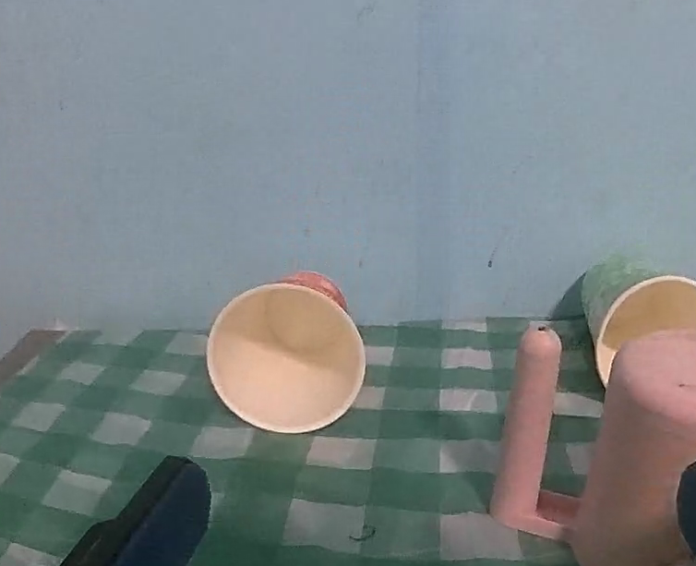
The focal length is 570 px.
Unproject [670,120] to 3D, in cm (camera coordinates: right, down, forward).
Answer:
(25.5, -13.5, 39.1)

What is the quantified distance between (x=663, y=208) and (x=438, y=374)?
239mm

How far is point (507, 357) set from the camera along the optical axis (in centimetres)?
39.1

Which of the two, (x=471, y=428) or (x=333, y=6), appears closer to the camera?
(x=471, y=428)

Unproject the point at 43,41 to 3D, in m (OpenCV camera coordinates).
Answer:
(-0.262, -0.198, 0.395)

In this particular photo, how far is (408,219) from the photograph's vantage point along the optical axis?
432 millimetres

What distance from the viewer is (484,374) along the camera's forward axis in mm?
371

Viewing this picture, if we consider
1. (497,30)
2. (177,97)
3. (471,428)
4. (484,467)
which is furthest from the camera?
(177,97)

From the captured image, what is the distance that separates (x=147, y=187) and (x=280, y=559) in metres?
0.313

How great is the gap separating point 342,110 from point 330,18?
0.070 meters

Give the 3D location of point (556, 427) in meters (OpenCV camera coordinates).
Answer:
(0.119, 0.084, 0.305)

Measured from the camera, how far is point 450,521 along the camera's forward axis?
0.795ft

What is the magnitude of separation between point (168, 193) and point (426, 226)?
0.206 meters

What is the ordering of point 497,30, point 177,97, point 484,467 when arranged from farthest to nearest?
point 177,97
point 497,30
point 484,467

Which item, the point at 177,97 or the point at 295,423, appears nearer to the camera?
the point at 295,423

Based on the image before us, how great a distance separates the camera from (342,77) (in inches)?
15.68

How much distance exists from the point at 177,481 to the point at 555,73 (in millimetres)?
396

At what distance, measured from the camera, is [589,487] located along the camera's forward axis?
20.0 centimetres

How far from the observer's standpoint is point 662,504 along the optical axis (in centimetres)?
16.4

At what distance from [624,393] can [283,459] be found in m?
0.184

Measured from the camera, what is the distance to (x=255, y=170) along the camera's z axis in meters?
0.425

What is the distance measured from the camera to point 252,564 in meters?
0.222
